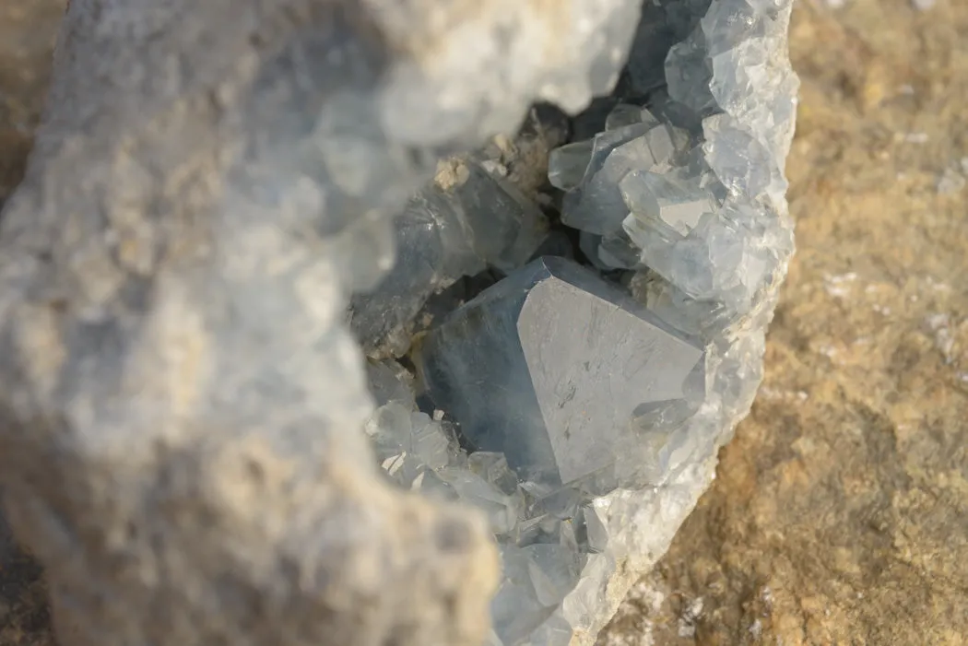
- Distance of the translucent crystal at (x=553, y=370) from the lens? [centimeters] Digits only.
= 13.1
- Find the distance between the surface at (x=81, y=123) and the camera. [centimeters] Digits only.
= 11.2
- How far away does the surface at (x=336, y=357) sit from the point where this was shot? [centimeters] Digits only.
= 10.2
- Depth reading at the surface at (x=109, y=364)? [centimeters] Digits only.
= 10.3
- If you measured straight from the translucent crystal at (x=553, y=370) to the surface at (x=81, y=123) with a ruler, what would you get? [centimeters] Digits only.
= 4.5
